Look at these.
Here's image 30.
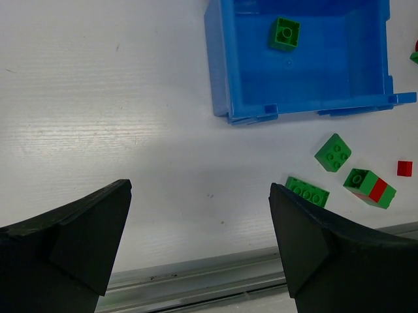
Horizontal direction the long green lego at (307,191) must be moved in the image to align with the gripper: left.
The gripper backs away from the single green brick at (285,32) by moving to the left.
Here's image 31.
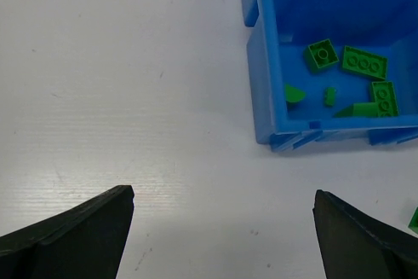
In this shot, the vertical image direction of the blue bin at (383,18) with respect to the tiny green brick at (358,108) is up.
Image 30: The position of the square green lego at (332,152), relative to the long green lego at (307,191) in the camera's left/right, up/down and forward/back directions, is 3.5 cm right, 5.4 cm up and 0.1 cm back.
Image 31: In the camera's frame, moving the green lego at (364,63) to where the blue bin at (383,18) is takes 0.3 cm right, 3.8 cm up and 5.0 cm back.
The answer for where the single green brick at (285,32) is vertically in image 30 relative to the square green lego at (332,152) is up.
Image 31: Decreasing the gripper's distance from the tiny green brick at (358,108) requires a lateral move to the right.
